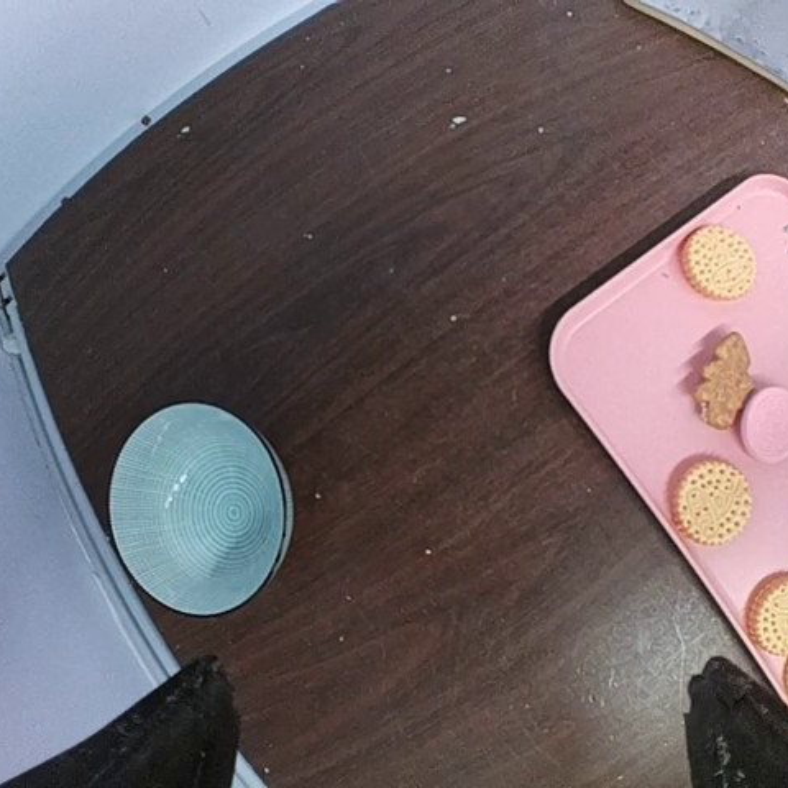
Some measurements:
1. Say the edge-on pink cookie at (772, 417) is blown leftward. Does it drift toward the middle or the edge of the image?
the middle
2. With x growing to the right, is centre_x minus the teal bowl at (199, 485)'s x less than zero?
no
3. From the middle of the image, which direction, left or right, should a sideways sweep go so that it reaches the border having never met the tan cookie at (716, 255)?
left
